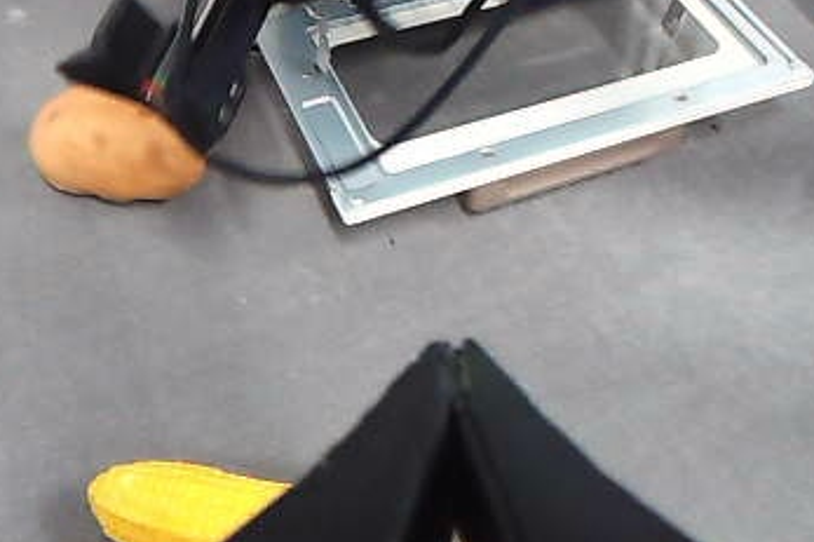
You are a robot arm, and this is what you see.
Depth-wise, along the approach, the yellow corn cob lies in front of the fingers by 24.8 cm.
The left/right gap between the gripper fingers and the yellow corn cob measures 11.4 cm to the left.
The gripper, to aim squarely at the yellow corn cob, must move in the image down.
